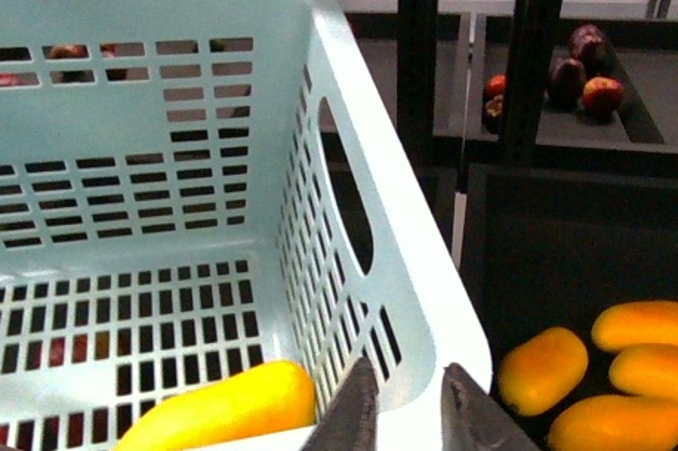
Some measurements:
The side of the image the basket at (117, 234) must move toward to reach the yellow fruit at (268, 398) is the right.
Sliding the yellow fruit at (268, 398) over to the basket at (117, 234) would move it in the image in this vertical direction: up.
